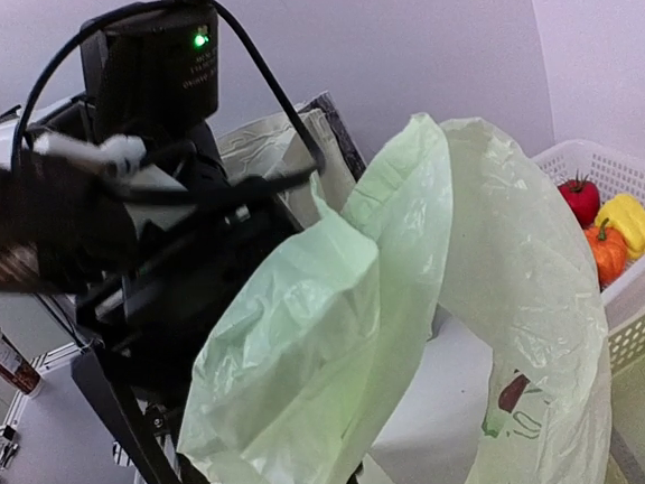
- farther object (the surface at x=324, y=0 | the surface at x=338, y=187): The surface at x=324, y=0
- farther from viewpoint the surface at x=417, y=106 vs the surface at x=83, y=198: The surface at x=417, y=106
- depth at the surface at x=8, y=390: 49.0in
